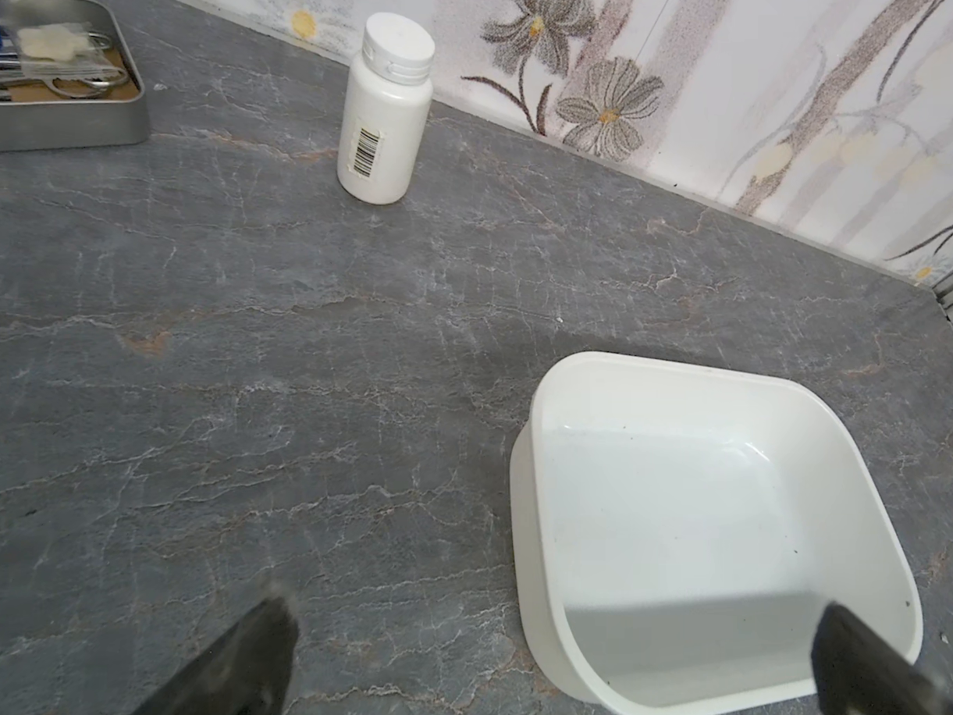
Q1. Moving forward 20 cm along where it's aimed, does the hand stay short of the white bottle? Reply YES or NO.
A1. YES.

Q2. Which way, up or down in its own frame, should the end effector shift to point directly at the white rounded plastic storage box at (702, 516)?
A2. down

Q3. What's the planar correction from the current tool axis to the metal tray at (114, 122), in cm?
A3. left by 24.4, up by 5.2

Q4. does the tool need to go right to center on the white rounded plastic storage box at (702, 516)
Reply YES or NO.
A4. YES.

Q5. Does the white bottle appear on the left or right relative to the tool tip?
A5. left

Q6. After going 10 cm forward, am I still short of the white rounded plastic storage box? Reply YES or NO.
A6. YES.

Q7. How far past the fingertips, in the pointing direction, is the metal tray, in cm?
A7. 25.1

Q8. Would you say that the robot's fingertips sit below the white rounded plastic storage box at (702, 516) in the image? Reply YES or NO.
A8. YES.

